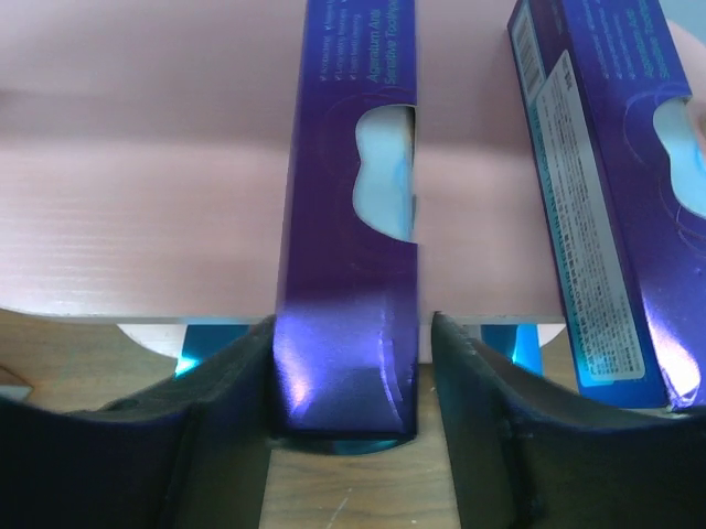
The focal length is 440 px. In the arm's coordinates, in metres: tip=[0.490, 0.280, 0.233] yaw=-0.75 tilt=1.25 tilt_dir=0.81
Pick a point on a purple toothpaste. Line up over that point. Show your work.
Purple toothpaste: pixel (348, 220)
Where the gripper would land: (357, 323)
Error right in the picture ≈ -0.004 m
Error up in the picture ≈ 0.023 m
Picture right, in the arm's axes = (cos(yaw), sin(yaw)) = (cos(-0.75), sin(-0.75)) = (0.732, -0.682)
Picture up, in the arm's axes = (-sin(yaw), cos(yaw)) = (0.682, 0.732)
Move = error right · picture right + error up · picture up = -0.004 · (0.732, -0.682) + 0.023 · (0.682, 0.732) = (0.013, 0.020) m
Target = tip + move = (0.490, 0.280) + (0.013, 0.020) = (0.503, 0.300) m
Distance to move = √(0.013² + 0.020²) = 0.024 m
Lined up before moving (within 0.02 m)? 0.024 ≥ 0.02, so no
